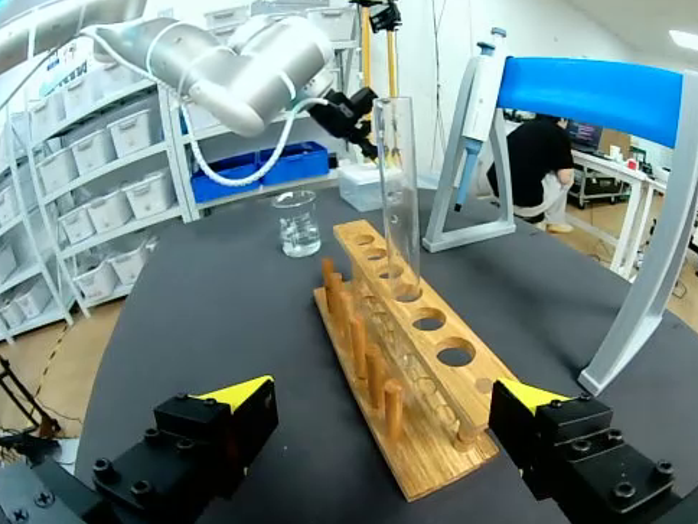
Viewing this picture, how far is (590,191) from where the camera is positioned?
244.6cm

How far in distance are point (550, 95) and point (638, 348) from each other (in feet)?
0.879

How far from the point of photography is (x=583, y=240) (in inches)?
75.06

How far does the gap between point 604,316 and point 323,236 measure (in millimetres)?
426

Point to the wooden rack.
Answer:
(408, 357)

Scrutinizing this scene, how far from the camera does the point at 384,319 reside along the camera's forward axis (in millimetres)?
278

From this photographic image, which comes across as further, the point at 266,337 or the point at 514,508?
the point at 266,337

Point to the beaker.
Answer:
(297, 223)

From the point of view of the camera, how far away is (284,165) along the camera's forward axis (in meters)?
1.703

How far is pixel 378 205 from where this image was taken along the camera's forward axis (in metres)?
0.582

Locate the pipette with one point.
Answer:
(473, 126)

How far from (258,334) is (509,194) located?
1.315 ft

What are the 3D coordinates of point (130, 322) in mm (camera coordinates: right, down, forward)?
(-314, 80, 345)

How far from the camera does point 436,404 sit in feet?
0.642

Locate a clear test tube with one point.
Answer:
(398, 184)

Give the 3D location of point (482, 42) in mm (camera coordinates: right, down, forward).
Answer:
(135, -242, 244)

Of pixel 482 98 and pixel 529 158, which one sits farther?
pixel 529 158

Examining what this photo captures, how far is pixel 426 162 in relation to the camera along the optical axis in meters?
2.570

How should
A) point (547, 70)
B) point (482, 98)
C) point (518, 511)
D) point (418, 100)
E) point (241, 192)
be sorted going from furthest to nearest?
point (418, 100), point (241, 192), point (482, 98), point (547, 70), point (518, 511)

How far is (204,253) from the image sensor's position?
502 mm

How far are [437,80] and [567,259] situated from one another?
2440mm
